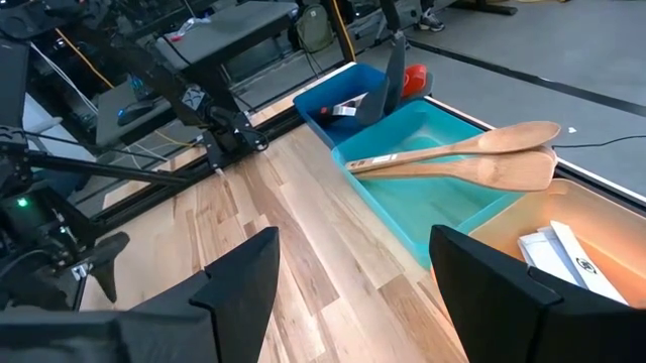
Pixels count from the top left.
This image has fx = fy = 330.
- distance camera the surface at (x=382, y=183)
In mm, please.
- roughly 542 millimetres
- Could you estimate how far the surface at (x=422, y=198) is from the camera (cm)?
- roughly 49.0 centimetres
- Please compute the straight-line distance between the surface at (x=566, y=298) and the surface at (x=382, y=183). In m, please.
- roughly 0.484 metres
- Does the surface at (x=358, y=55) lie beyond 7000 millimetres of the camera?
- no
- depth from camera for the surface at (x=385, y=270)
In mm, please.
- roughly 422 millimetres
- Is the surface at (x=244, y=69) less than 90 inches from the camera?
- no
